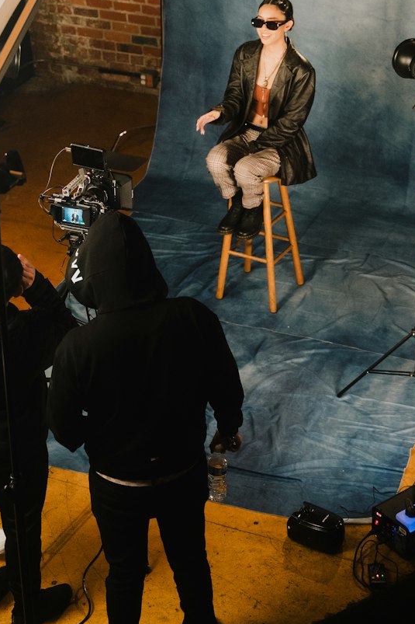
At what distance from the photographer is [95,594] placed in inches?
142

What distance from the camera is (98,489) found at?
291 centimetres

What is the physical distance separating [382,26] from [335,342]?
1.84m

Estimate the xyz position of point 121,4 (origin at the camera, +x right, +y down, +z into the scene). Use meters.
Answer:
(-0.59, -2.11, 6.99)

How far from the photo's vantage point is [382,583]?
3523 millimetres

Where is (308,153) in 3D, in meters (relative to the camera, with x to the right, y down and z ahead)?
(0.49, -0.77, 4.94)

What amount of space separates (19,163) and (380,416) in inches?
96.3

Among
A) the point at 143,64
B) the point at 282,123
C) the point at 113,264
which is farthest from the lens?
the point at 143,64

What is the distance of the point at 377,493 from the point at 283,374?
2.70 ft

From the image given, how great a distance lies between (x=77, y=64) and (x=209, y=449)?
4046 millimetres

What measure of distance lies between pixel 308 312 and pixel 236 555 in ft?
5.25

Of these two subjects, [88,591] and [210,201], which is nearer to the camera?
[88,591]

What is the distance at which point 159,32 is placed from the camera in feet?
22.9

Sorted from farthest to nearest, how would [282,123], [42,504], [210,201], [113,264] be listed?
[210,201] > [282,123] > [42,504] > [113,264]

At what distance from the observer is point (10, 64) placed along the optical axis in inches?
82.3

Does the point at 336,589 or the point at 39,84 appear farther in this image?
the point at 39,84

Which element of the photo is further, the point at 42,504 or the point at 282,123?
the point at 282,123

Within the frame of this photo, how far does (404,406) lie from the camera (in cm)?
437

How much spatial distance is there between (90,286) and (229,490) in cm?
157

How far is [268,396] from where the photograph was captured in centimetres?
447

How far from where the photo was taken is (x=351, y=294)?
5140mm

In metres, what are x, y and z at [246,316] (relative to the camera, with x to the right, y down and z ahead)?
(0.19, 0.02, 4.99)

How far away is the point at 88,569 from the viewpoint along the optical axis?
3694 mm
